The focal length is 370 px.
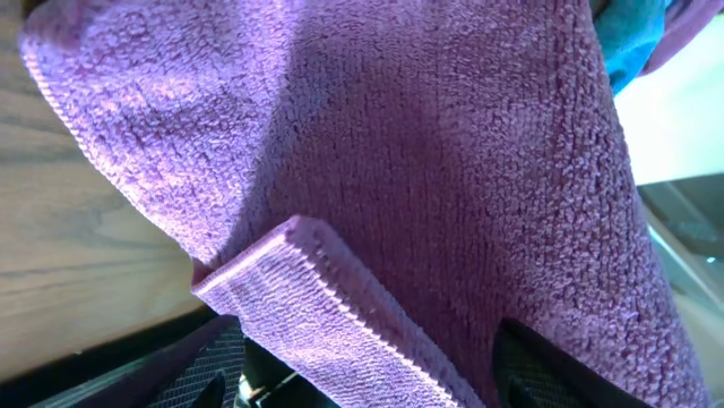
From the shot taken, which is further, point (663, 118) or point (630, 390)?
point (663, 118)

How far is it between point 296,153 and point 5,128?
8.0 centimetres

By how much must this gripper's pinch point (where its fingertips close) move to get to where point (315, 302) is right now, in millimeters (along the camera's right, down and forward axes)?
(-15, -2, 26)

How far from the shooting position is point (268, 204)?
140 millimetres

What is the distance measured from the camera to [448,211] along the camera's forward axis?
0.447ft

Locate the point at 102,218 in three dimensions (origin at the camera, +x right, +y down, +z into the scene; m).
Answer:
(-0.103, 0.005, 0.143)

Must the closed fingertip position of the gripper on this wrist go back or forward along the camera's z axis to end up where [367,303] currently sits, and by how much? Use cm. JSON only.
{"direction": "forward", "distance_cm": 2.2}

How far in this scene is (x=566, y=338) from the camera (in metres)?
0.120

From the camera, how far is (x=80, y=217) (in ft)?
0.442

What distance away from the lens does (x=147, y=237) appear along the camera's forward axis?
176 millimetres

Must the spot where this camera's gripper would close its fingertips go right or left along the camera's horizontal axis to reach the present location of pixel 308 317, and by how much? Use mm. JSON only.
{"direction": "left", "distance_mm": 19}

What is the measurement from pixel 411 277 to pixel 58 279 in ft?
0.504

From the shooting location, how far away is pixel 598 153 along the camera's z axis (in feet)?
0.381

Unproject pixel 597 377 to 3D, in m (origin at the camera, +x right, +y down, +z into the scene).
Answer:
(0.041, 0.030, 0.063)

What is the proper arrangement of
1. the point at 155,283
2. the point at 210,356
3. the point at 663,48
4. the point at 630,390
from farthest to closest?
the point at 663,48 > the point at 155,283 > the point at 630,390 > the point at 210,356

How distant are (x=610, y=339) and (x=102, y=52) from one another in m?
0.161

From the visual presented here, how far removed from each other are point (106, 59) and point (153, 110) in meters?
0.021

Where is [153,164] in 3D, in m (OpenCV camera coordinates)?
(-0.065, -0.012, 0.112)

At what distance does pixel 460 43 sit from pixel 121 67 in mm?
107

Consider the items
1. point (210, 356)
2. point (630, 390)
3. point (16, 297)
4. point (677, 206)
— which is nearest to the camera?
point (210, 356)

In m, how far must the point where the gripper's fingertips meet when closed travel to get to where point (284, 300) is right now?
0.044

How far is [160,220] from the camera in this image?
12.8cm

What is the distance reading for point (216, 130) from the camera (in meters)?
0.119

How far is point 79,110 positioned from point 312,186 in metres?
0.074

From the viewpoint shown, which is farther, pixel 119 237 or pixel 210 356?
pixel 119 237

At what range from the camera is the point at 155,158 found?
111 millimetres
